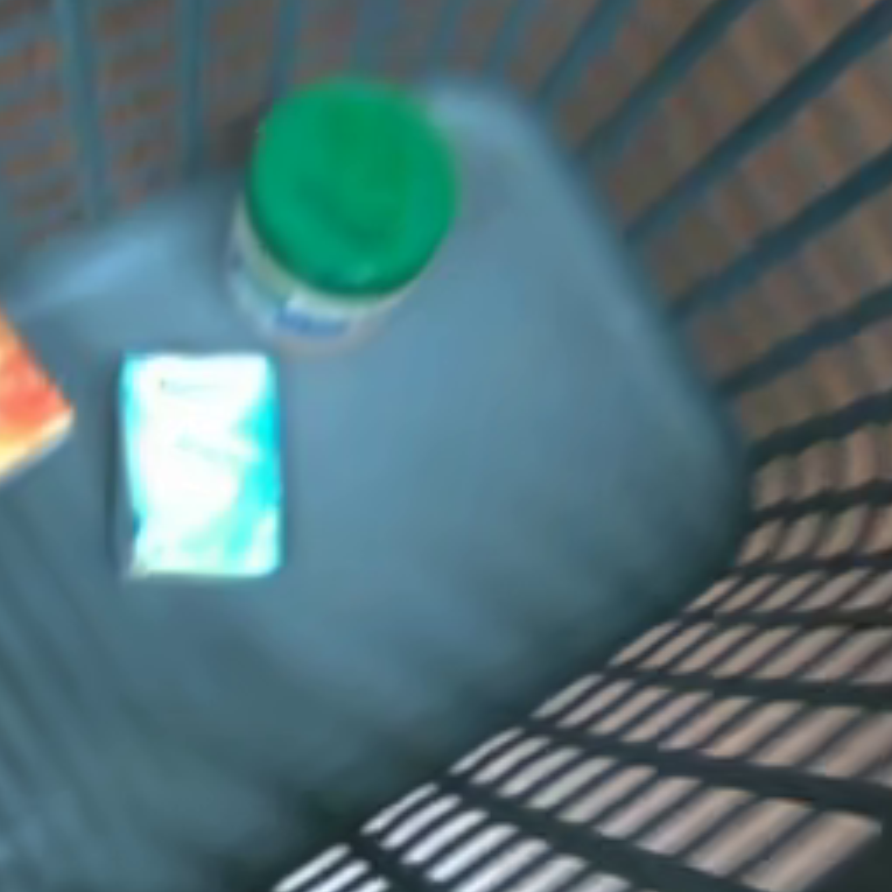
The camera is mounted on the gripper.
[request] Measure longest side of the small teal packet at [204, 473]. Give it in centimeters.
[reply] 7.6
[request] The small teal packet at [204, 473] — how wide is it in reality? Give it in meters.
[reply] 0.052
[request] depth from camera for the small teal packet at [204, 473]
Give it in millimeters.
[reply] 385
